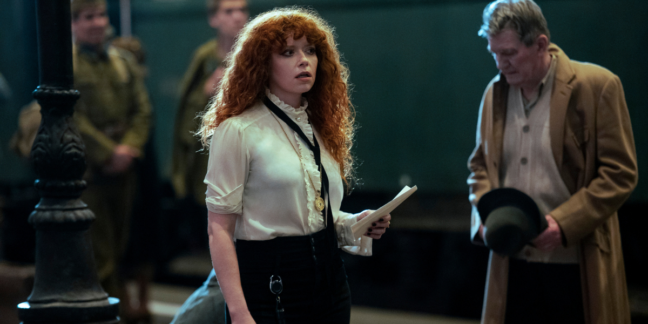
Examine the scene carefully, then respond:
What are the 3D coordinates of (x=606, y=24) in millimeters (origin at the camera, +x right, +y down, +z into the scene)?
(1683, -820, 8016)

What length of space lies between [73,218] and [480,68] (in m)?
3.98

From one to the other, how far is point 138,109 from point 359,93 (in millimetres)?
1613

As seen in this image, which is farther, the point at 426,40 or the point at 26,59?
the point at 26,59

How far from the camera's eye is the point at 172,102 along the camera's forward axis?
11.6 metres

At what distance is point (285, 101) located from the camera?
4.45 meters

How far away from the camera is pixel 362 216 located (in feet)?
14.9

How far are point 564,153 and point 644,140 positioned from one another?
238 centimetres

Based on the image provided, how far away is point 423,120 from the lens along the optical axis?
9180 mm

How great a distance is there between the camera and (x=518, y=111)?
585 cm

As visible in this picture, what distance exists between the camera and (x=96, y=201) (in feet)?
30.0

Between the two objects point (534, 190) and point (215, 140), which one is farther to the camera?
point (534, 190)

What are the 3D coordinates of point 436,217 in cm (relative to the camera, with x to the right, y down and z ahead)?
(76, 38, 915)

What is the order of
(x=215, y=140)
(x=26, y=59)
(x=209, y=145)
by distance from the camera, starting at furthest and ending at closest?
1. (x=26, y=59)
2. (x=209, y=145)
3. (x=215, y=140)

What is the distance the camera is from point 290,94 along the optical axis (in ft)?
14.5

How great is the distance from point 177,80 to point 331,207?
23.2 feet

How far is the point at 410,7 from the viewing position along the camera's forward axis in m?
9.06

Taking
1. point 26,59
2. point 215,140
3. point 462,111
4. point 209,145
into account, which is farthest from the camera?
point 26,59

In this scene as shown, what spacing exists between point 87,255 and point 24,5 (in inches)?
270

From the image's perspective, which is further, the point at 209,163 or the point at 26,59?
the point at 26,59

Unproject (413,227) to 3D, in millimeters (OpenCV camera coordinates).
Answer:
(622, 453, 9359)

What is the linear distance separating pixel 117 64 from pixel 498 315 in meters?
4.51

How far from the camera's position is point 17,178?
1223 centimetres
